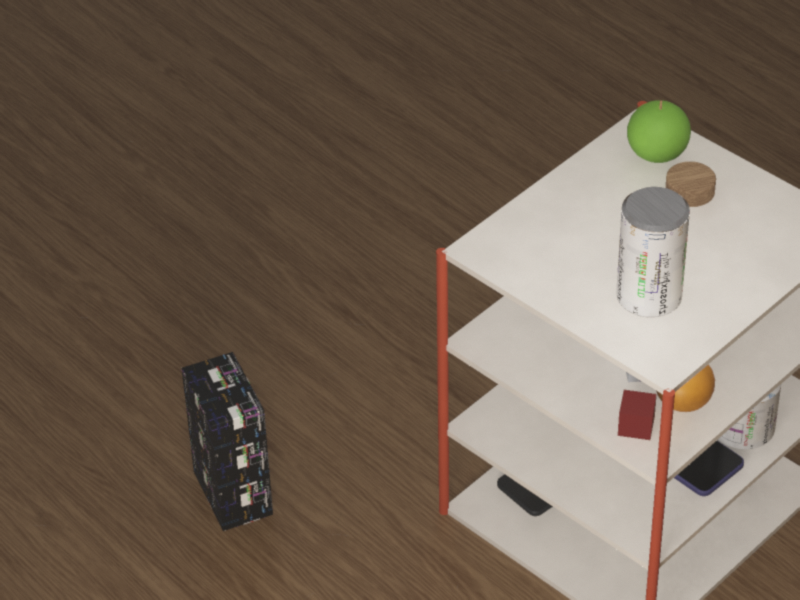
How far apart are the box near x=228, y=440 and the block near x=637, y=414 in real space, point to point?
1. 0.5m 2. 0.2m
1
length the box near x=228, y=440 please
1. 0.3m 2. 0.2m 3. 0.1m
2
What's the camera depth reading for the can near x=652, y=251?
1. 1.5m 2. 2.2m
2
For a 0.015m opening, is the block near x=637, y=414 narrow enough?
1. No 2. Yes
1
How much distance separates the camera from the block near x=637, y=414?
1. 2.4m 2. 4.5m
1
Let me know the depth of the box near x=228, y=440.
1. 8.8m 2. 5.8m 3. 2.6m 4. 3.9m
3
